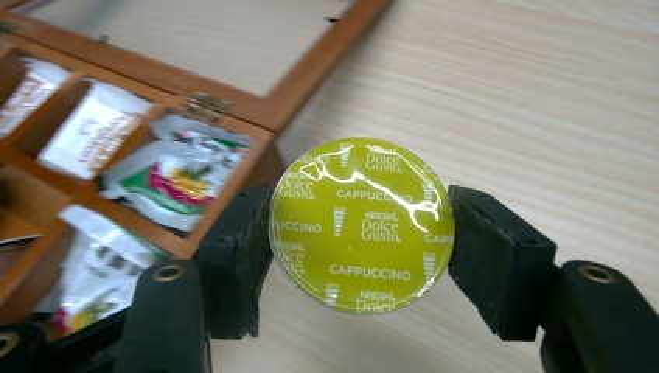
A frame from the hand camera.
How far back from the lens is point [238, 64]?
The camera is 10.2 inches from point [238, 64].

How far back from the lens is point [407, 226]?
The camera is 3.3 inches from point [407, 226].

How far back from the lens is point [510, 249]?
The camera is 2.5 inches from point [510, 249].

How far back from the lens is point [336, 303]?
The camera is 3.4 inches from point [336, 303].

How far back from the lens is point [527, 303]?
The camera is 2.6 inches from point [527, 303].

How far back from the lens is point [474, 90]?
The camera is 9.1 inches from point [474, 90].

